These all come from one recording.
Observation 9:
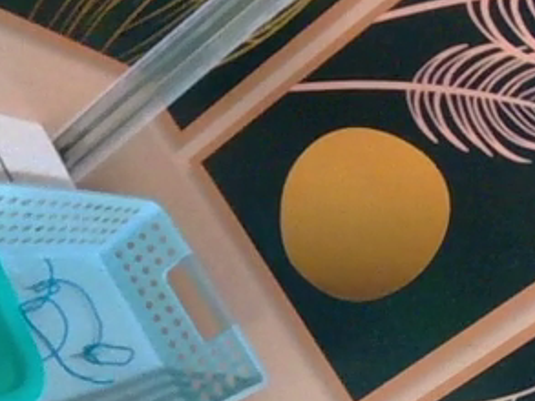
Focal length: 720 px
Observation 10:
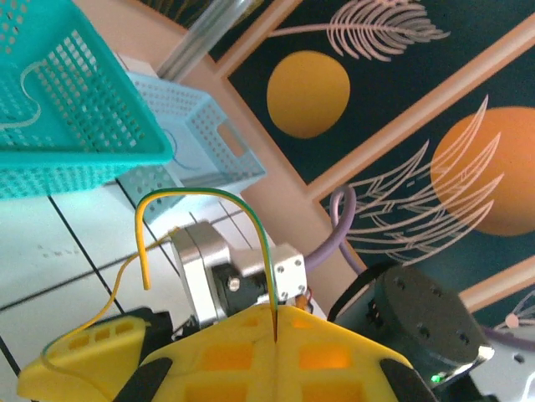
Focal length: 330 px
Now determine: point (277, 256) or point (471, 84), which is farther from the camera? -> Seen from the camera, of point (277, 256) and point (471, 84) the further one is point (471, 84).
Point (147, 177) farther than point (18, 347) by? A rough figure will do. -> How much farther point (147, 177) is than point (18, 347) from the camera: 17 centimeters.
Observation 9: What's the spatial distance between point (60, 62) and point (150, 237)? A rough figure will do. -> The straight-line distance between point (60, 62) and point (150, 237) is 20 centimeters.
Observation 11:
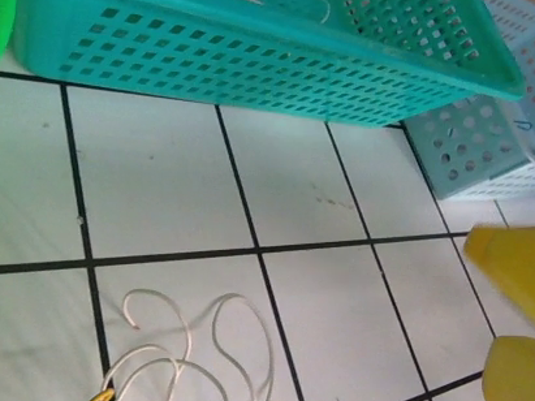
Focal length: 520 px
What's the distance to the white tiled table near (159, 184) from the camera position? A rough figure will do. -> Along the camera's viewing axis, the white tiled table near (159, 184) is 27 centimeters out.
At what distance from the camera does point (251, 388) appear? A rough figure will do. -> In camera coordinates, point (251, 388) has a depth of 25 centimeters.
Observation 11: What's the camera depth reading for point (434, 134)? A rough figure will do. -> From the lens, point (434, 134) is about 43 centimeters away.
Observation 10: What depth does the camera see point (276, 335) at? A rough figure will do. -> Relative to the camera, point (276, 335) sits at a depth of 7 centimeters.
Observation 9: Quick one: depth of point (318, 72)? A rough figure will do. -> Relative to the camera, point (318, 72) sits at a depth of 76 centimeters.
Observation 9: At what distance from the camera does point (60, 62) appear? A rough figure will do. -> The picture puts point (60, 62) at a depth of 74 centimeters.
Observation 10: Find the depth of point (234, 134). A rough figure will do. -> The scene depth at point (234, 134) is 66 centimeters.
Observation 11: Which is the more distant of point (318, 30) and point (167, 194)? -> Of point (318, 30) and point (167, 194), the more distant from the viewpoint is point (167, 194).
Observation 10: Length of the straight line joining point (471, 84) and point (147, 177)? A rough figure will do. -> As the crow flies, point (471, 84) to point (147, 177) is 57 centimeters.
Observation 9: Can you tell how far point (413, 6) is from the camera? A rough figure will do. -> Point (413, 6) appears at a camera distance of 73 centimeters.
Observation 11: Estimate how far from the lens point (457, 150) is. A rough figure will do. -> The scene depth at point (457, 150) is 42 centimeters.
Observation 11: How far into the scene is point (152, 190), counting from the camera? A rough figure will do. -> By my estimate, point (152, 190) is 27 centimeters from the camera.
